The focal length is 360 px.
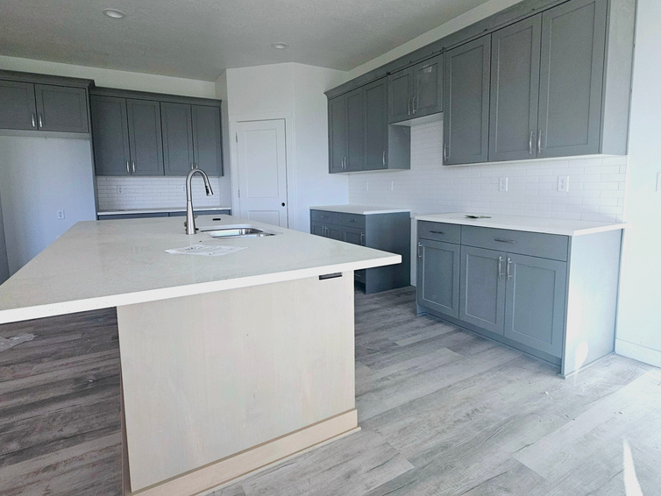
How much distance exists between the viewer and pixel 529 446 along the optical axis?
171 centimetres

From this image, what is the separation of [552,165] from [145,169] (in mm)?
4659

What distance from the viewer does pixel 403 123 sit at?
370cm

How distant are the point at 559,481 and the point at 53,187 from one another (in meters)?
5.70

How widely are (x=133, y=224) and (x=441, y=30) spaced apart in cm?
334

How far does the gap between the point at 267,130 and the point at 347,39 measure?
153 centimetres

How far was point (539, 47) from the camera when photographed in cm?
237

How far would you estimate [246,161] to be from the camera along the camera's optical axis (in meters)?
4.80

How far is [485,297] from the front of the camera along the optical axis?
105 inches

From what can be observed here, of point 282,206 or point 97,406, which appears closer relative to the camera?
point 97,406

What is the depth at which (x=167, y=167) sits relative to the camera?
194 inches

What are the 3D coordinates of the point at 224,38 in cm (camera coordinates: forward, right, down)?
(364, -110, -220)

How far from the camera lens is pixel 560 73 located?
230 cm

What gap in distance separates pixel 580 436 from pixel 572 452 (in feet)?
0.47

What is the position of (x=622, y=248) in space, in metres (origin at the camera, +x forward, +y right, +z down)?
(2.45, 1.94, -0.01)

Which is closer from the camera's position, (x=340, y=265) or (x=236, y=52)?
(x=340, y=265)

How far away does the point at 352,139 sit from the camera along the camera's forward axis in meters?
4.36

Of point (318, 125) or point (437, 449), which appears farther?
point (318, 125)

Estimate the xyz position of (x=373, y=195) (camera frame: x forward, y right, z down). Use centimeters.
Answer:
(471, 55, -70)

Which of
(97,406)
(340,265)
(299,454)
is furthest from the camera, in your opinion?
(97,406)

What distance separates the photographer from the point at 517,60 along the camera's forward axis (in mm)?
2504

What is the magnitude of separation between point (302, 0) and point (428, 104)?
140 centimetres

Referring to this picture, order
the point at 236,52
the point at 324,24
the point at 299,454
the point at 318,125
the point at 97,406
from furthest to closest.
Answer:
the point at 318,125
the point at 236,52
the point at 324,24
the point at 97,406
the point at 299,454
